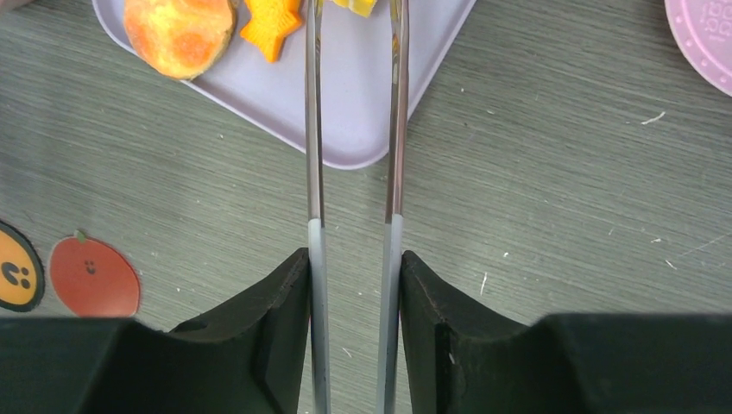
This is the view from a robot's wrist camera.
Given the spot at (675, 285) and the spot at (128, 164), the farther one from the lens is the spot at (128, 164).
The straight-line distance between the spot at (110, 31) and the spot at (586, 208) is 32.4 centimeters.
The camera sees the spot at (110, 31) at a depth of 24.2 centimeters.
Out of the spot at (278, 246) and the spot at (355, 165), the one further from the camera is the spot at (278, 246).
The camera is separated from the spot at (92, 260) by 30.7 centimeters.
